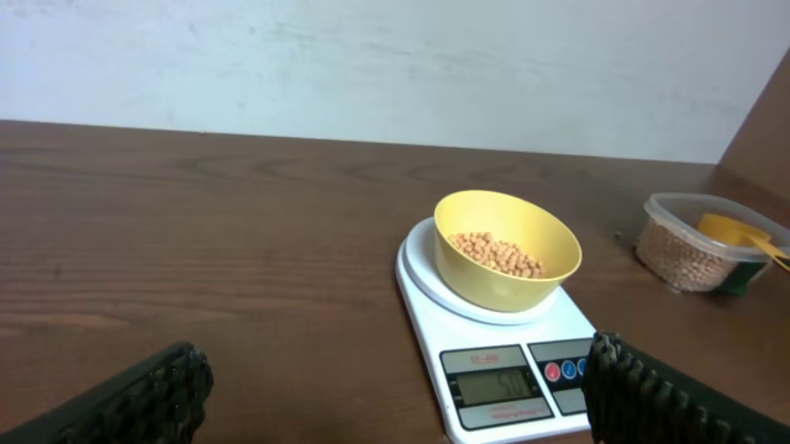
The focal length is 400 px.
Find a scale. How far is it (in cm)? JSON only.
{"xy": [506, 363], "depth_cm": 28.9}
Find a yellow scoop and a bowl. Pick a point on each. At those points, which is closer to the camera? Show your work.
Yellow scoop: pixel (722, 228), depth ≈ 45.3 cm
Bowl: pixel (473, 210), depth ≈ 37.1 cm
Depths: 37.1 < 45.3
Answer: bowl
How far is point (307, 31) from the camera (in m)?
0.526
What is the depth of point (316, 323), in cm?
31.2
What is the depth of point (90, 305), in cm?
28.6
